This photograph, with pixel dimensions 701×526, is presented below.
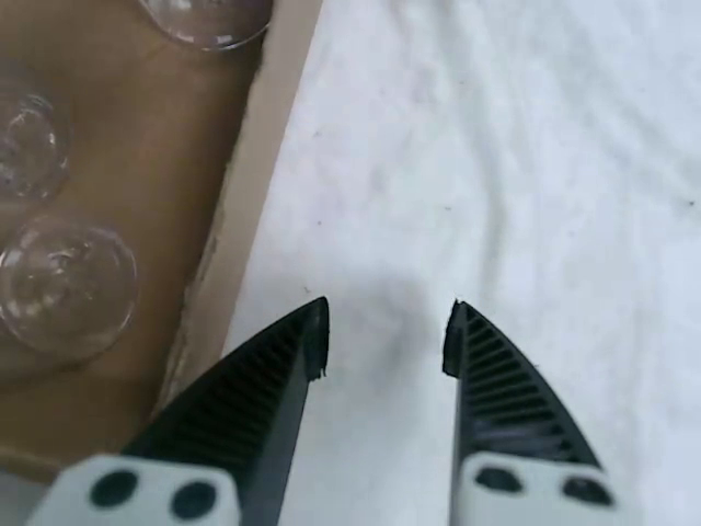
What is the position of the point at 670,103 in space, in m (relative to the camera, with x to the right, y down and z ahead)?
(0.092, -0.047, 0.146)

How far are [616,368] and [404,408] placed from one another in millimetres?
61

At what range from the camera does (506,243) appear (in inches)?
5.66

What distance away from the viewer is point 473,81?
0.483 ft

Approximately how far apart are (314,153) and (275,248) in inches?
1.18

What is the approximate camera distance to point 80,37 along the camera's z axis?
145mm

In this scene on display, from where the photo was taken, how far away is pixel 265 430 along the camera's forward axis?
3.52 inches

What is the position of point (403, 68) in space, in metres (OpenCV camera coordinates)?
(0.013, -0.058, 0.147)

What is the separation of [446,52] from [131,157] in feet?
0.320

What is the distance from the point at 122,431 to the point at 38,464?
24mm

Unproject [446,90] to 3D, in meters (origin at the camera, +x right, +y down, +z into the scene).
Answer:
(0.025, -0.051, 0.147)

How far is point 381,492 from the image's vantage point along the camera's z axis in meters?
0.140

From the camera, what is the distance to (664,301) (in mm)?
142

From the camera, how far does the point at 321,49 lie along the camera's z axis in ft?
0.485

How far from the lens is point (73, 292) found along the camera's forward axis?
0.462 feet

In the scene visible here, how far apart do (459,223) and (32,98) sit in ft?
0.424

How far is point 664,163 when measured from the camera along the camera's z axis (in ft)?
0.476

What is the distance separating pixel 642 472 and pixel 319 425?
0.302 feet
